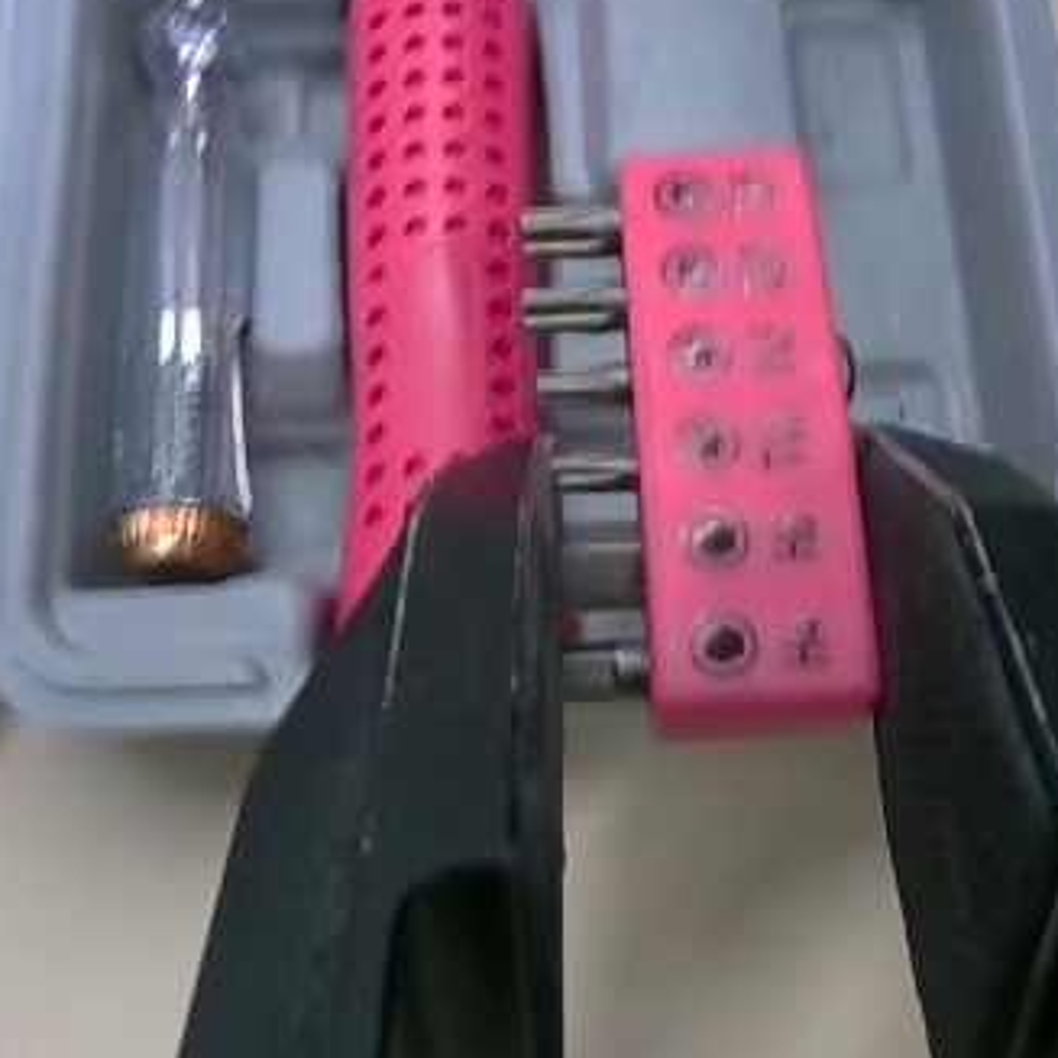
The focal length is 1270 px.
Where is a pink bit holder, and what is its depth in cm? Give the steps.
Location: (719, 383)
Opposite edges: (637, 447), (853, 431)
Apparent size = √((853 − 637)² + (447 − 431)²) = 217 px
Physical size ≈ 1.6 cm
Distance = focal length × physical size ÷ apparent size = 1270 × 1.6 ÷ 217 = 9.4 cm
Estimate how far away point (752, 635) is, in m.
0.086
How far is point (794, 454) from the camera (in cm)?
9.2
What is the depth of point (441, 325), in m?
0.125
